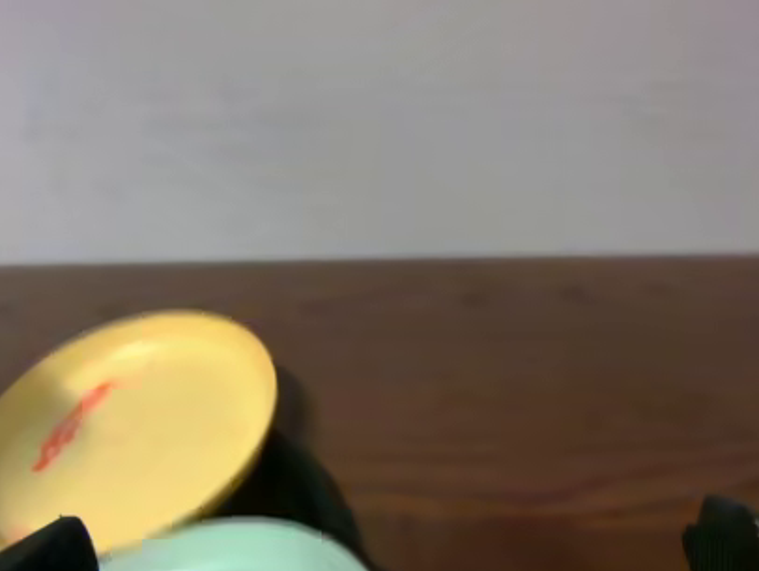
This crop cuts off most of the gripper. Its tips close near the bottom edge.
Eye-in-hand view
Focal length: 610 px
**Question:** Looking at this frame, how far are the fingertips from the yellow plate at (116, 440)?
(A) 0.301 m
(B) 0.528 m
**Answer:** A

